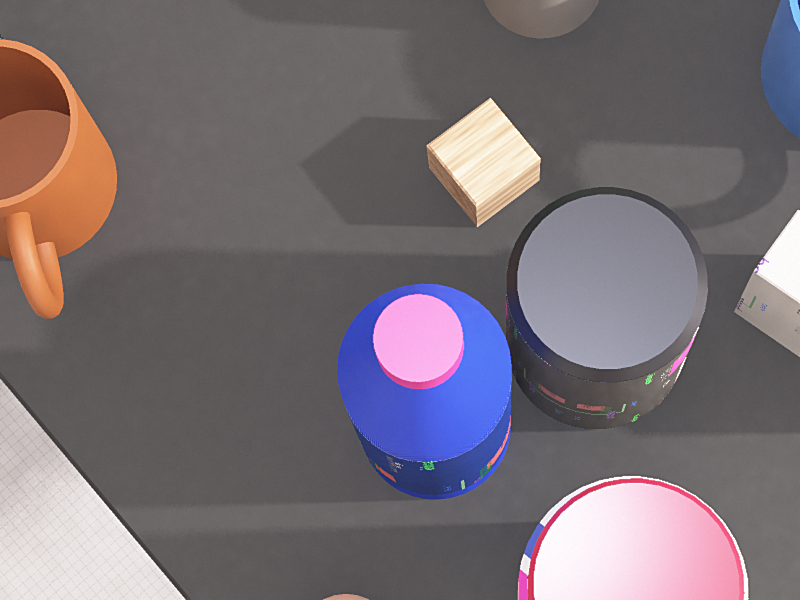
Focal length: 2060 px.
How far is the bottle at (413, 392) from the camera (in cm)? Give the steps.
Physical size ≈ 6.1 cm
Edges: (340, 392), (510, 392)
Size in pixels = 510 - 340 = 170 px
Depth = focal length × physical size / size in pixels = 2060 × 6.1 / 170 = 73.9 cm
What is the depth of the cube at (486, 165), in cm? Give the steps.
Physical size ≈ 4.1 cm
Edges: (455, 124), (512, 199)
Size in pixels = √((512 - 455)² + (199 - 124)²) = 94 px
Depth = focal length × physical size / size in pixels = 2060 × 4.1 / 94 = 89.9 cm
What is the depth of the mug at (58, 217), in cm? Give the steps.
Physical size ≈ 10.0 cm
Edges: (58, 67), (58, 314)
Size in pixels = 314 - 67 = 247 px
Depth = focal length × physical size / size in pixels = 2060 × 10.0 / 247 = 83.4 cm
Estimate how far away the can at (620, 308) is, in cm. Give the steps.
Physical size ≈ 7.2 cm
Edges: (506, 308), (704, 308)
Size in pixels = 704 - 506 = 198 px
Depth = focal length × physical size / size in pixels = 2060 × 7.2 / 198 = 74.9 cm
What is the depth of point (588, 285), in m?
0.754
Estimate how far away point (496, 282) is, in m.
0.869
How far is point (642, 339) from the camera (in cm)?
74.8
